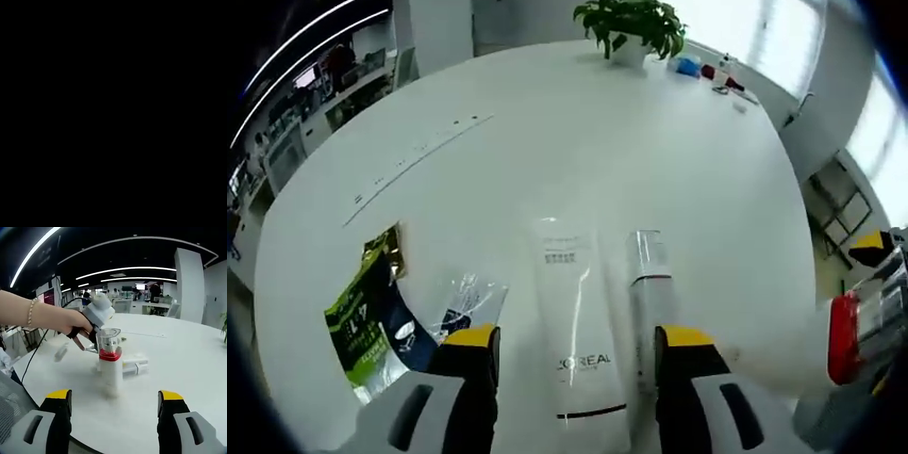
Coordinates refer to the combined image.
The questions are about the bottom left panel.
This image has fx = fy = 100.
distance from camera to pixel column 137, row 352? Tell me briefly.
1.3 ft or so.
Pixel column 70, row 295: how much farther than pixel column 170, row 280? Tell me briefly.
2.9 ft farther.
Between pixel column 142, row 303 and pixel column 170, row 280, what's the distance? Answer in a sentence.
They're about 11.1 ft apart.
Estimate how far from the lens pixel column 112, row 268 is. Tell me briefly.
Maybe 13.3 ft.
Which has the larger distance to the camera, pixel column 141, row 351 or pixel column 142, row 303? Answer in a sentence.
Pixel column 142, row 303 sits farther back.
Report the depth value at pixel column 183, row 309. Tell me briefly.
7.3 ft from the camera.
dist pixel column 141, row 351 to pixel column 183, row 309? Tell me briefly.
Roughly 9.0 ft in a straight line.
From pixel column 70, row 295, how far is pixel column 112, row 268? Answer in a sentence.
My estimate is 8.8 ft.
